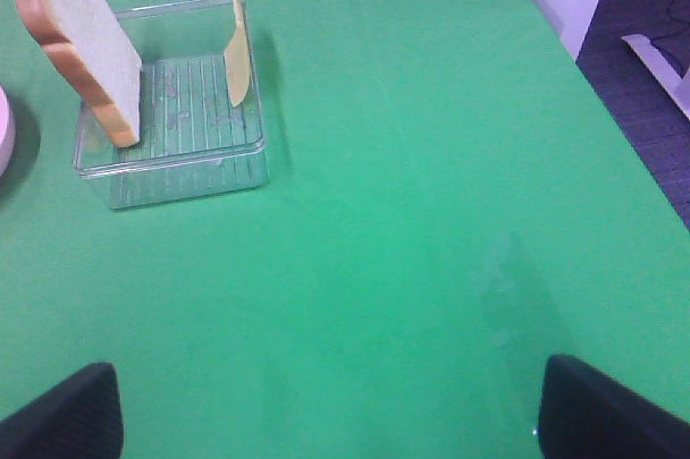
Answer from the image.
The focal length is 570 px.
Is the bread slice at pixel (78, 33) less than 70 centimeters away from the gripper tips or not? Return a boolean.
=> True
